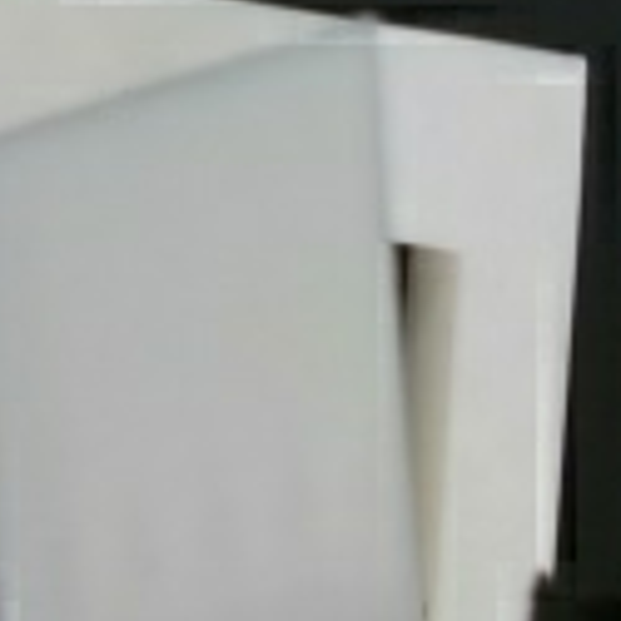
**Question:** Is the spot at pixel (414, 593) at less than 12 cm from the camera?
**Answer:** Yep.

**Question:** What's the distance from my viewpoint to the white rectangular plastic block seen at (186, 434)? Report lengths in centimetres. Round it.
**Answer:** It's roughly 6 cm from the lens.

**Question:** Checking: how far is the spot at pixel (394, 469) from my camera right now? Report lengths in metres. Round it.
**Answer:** Somewhere near 0.07 m.

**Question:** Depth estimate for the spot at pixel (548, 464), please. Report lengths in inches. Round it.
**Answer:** 6 in or so.

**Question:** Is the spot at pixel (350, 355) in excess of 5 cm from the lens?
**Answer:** Yep.

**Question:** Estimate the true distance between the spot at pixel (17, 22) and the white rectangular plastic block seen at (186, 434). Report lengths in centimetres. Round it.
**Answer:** ~8 cm

